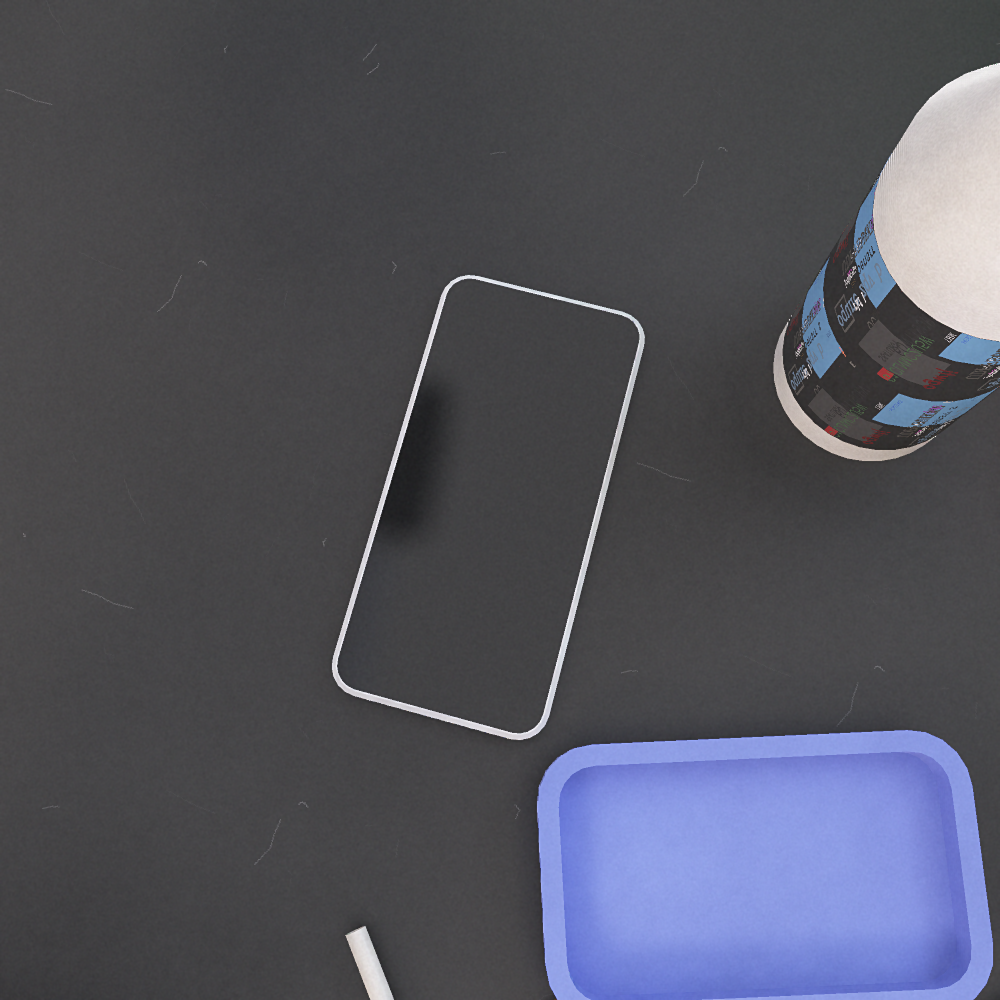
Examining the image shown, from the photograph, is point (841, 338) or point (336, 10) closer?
point (841, 338)

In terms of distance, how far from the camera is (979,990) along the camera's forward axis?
34.9 cm

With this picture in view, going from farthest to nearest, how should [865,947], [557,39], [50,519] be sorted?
[557,39], [50,519], [865,947]

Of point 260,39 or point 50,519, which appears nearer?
point 50,519

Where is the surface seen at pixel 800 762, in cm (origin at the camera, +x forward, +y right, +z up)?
(37.6, 9.7, -8.5)

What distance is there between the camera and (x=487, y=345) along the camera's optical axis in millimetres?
406

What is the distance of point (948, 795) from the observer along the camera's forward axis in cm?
36.5

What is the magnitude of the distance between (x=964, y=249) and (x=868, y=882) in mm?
206

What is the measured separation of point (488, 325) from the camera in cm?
40.7

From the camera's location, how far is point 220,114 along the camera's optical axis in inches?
17.16

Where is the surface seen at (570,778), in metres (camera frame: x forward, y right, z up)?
(0.376, 0.023, -0.090)

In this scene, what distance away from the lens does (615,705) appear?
1.267 ft

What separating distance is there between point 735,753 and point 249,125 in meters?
0.286

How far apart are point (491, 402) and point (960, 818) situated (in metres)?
0.201

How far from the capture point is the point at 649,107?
1.424 feet

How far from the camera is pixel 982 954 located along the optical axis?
35.1 cm

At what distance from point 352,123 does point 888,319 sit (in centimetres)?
22.4
